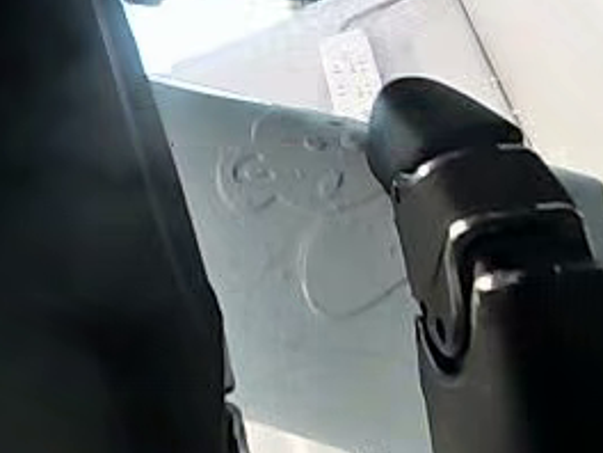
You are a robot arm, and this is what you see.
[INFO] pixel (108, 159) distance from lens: 6.2 cm
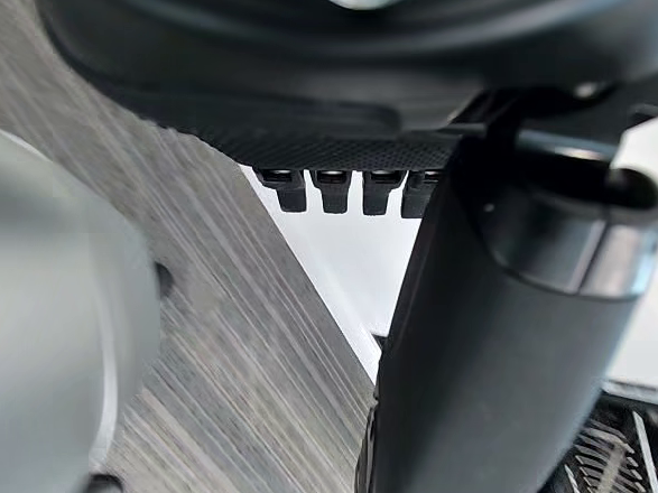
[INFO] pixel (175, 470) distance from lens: 55.3 cm
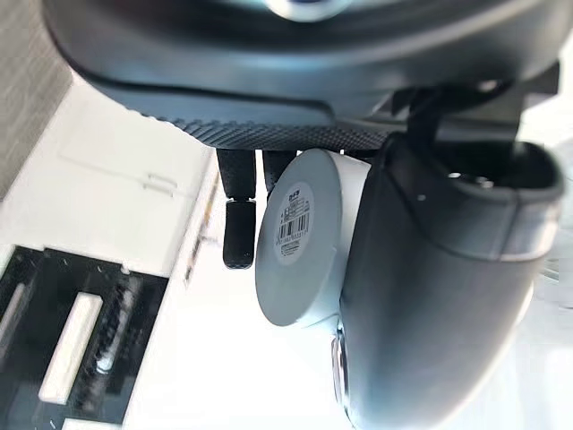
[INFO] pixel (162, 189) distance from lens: 131.3 cm
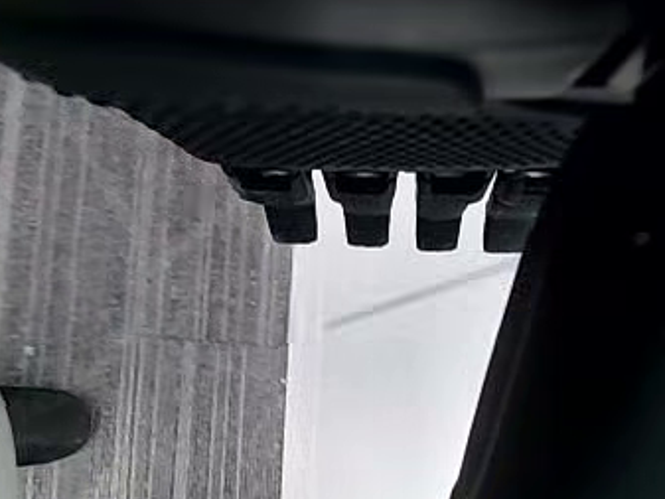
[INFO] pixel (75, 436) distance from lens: 55.4 cm
